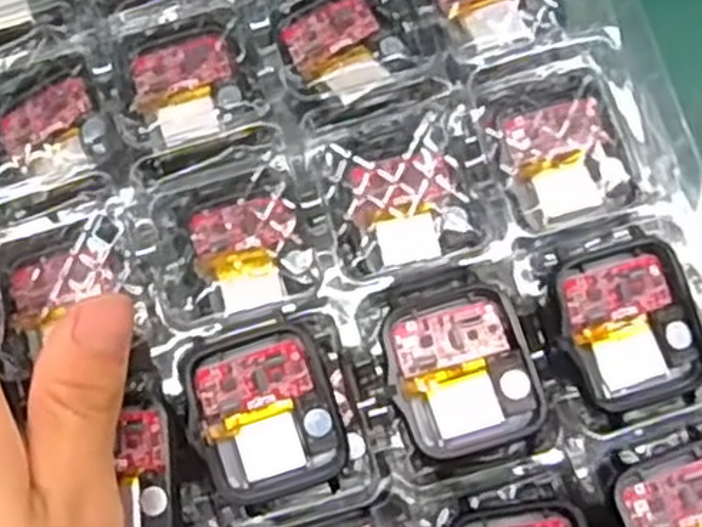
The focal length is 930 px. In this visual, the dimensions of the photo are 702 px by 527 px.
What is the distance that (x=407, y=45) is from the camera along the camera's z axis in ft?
0.940

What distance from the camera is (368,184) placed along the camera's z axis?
0.876ft

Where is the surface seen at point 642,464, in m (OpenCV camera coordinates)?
(0.077, 0.053, 0.253)

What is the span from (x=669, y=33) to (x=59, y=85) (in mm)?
203

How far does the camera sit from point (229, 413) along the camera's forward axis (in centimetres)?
24.5

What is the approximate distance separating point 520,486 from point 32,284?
0.152 meters

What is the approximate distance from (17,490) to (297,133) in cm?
12.6

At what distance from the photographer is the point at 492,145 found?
0.275 metres

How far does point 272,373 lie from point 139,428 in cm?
3.8

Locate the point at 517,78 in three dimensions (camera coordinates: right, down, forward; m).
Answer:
(0.049, -0.055, 0.279)

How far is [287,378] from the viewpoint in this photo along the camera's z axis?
0.808 ft

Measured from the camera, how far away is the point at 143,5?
0.936ft

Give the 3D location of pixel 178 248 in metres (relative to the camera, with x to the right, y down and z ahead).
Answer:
(-0.051, -0.004, 0.270)

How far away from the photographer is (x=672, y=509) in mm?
249

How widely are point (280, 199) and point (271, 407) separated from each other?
61mm

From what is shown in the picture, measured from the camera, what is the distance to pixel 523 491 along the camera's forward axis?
253mm

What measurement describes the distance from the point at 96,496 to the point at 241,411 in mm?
44

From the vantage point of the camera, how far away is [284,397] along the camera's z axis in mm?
246
